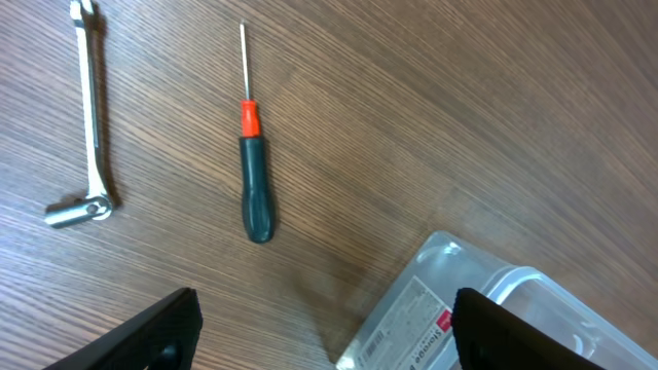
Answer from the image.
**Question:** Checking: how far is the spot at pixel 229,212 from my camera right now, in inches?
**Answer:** around 9.6 inches

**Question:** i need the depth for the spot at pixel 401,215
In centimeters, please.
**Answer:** around 28.0 centimeters

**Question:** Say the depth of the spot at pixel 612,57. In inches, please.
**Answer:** around 11.7 inches

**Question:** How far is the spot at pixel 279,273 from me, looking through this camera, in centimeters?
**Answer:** around 26.4 centimeters

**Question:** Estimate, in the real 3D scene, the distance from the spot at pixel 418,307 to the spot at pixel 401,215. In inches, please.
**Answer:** around 2.9 inches

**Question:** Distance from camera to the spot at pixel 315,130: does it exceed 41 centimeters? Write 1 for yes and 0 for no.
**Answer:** 0

